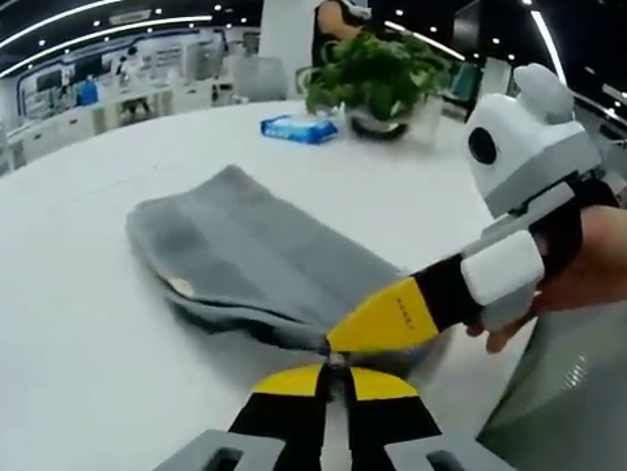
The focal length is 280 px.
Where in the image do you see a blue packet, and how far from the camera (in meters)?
[299,128], 0.596 meters

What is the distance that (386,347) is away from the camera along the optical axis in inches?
4.04

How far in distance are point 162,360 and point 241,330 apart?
0.221 feet

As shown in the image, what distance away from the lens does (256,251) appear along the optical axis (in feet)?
0.817

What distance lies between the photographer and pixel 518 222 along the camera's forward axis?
0.298 feet

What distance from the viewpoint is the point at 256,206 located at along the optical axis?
301mm

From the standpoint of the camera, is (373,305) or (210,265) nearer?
(373,305)

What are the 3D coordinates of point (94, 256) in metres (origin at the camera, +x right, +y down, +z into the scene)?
(-0.256, 0.019, 0.248)

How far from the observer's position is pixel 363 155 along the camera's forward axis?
566 mm

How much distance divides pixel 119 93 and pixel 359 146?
9.384 ft

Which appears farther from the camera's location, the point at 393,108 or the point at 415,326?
the point at 393,108

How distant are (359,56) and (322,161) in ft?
1.009

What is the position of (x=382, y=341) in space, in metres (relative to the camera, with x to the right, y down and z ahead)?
(0.028, 0.042, 0.104)

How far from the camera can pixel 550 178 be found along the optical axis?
92 mm

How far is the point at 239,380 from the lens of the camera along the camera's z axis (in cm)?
16.4

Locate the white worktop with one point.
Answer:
(46, 328)

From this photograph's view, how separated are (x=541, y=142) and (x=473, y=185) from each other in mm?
487

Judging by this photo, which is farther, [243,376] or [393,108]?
[393,108]

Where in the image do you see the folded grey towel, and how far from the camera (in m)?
(256, 255), 0.246 m

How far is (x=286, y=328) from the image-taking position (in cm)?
17.7

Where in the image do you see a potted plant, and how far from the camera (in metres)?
[379, 80], 0.562 metres
